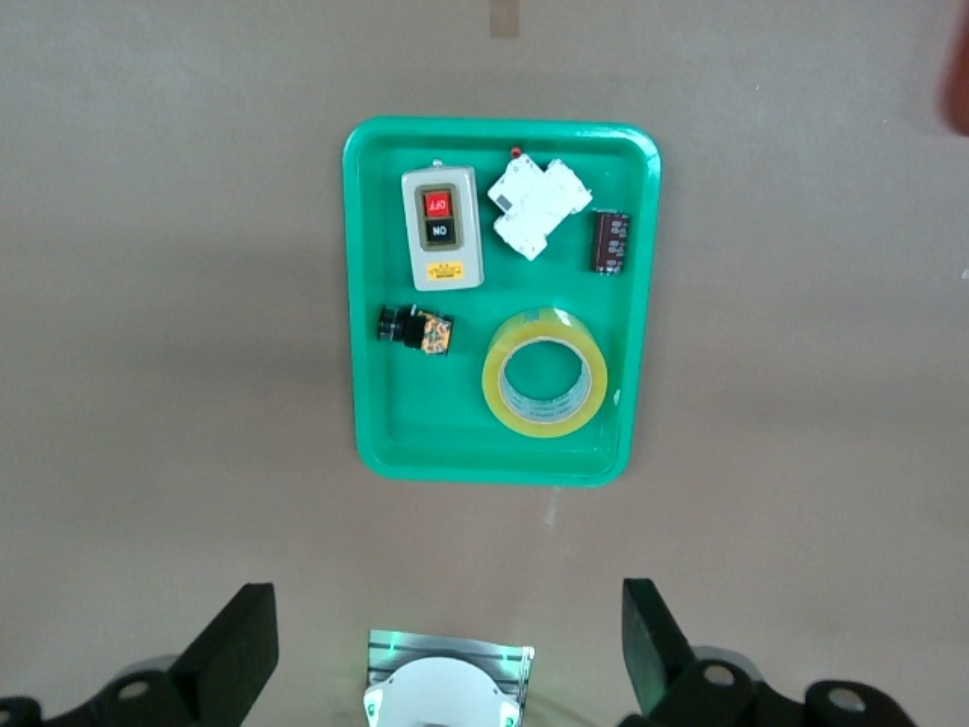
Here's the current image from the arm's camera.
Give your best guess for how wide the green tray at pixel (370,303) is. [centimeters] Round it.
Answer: 26cm
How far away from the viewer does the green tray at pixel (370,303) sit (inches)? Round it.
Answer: 21in
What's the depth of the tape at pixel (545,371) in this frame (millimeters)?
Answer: 568mm
